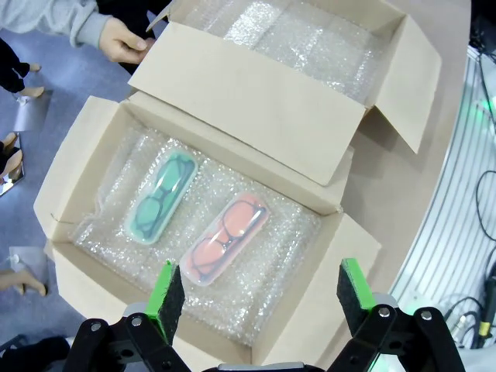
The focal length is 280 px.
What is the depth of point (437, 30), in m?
0.494
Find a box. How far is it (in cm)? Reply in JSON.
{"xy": [264, 102], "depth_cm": 39.0}
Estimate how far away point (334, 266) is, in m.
0.340
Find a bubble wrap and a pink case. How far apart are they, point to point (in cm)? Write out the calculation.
Bubble wrap: pixel (235, 305), depth: about 42.5 cm
Pink case: pixel (245, 215), depth: about 44.8 cm
Offset across the image: about 14.6 cm
Depth offset = 44.8 - 42.5 = 2.3 cm
Straight-line distance = sqrt(offset across the image^2 + depth offset^2) = sqrt(14.6^2 + 2.3^2) = 14.8 cm
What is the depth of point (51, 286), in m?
1.291
